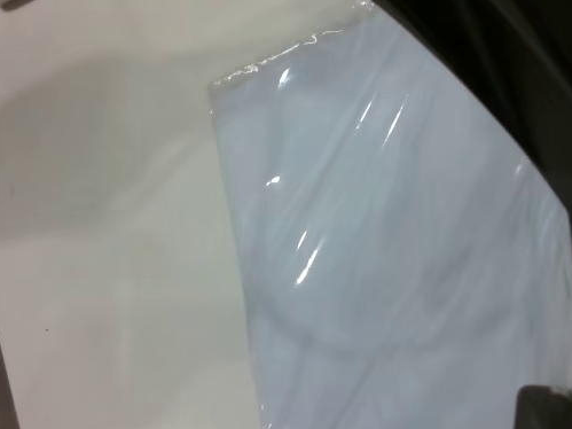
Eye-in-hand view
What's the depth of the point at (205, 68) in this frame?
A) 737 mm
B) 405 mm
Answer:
B) 405 mm
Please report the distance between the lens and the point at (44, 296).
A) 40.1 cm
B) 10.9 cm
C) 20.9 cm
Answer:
A) 40.1 cm
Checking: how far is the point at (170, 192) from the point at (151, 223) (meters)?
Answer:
0.020 m.
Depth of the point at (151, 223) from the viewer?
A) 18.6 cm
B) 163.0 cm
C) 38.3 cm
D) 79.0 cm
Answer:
C) 38.3 cm
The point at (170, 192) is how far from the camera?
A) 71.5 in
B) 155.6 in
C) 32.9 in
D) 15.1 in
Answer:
D) 15.1 in
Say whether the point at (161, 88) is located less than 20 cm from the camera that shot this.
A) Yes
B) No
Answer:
B) No
